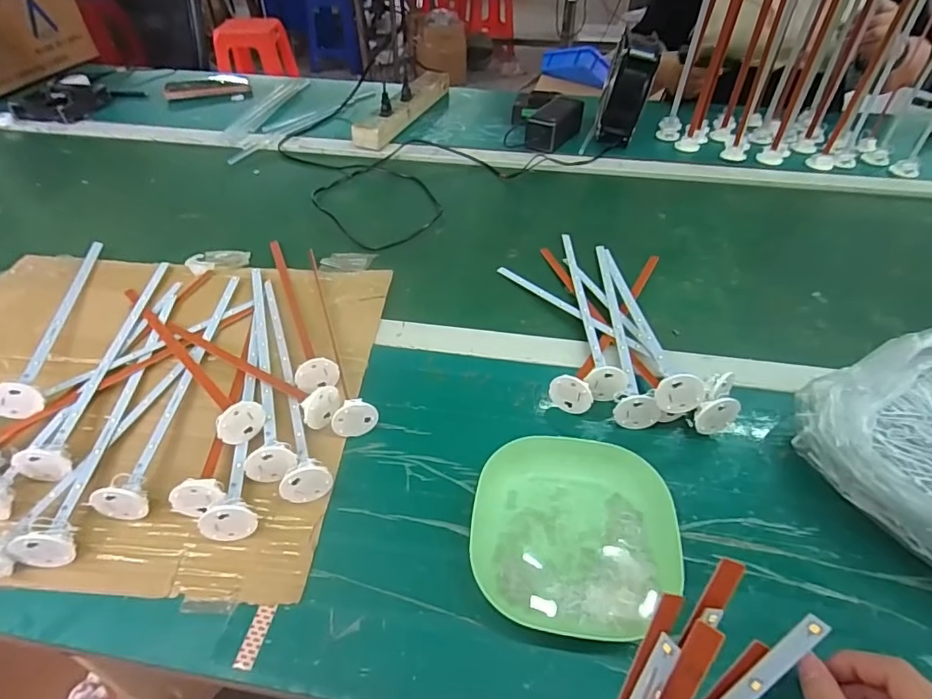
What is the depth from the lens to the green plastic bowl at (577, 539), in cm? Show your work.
Edge pixels: (469, 542), (682, 542)
True size across the view ≈ 15.6 cm
Size in pixels = 682 − 469 = 213 px
Focal length ≈ 510 px
Depth = focal length × true size / size in pixels = 510 × 15.6 / 213 = 37.4 cm
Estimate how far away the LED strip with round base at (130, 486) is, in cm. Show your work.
Edge pixels: (238, 277), (90, 506)
True size across the view ≈ 25.6 cm
Size in pixels = √((238 − 90)² + (506 − 277)²) = 273 px
Depth = focal length × true size / size in pixels = 510 × 25.6 / 273 = 47.8 cm
